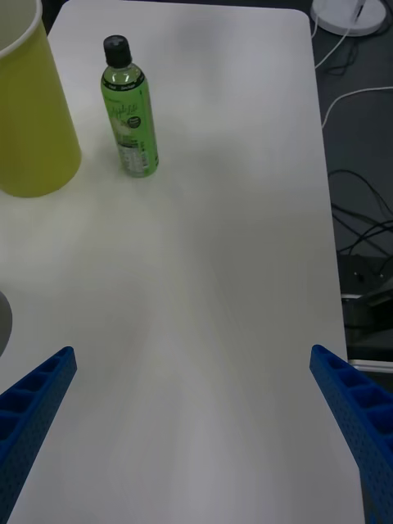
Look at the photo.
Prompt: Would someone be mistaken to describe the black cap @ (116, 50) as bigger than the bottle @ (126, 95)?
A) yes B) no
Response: A

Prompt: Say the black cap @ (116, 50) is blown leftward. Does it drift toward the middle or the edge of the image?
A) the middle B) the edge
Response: B

